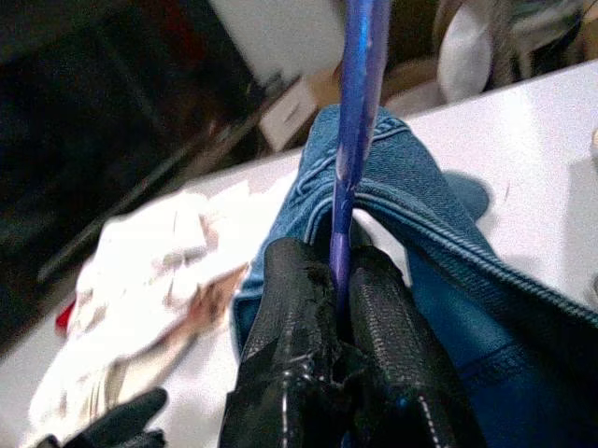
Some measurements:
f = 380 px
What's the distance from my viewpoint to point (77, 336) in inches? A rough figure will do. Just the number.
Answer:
19
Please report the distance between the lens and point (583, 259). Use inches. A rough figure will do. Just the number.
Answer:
11
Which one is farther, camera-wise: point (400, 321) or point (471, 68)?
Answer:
point (471, 68)
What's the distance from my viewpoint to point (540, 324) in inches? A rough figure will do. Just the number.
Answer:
3
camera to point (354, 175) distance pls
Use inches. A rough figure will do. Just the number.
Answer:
3
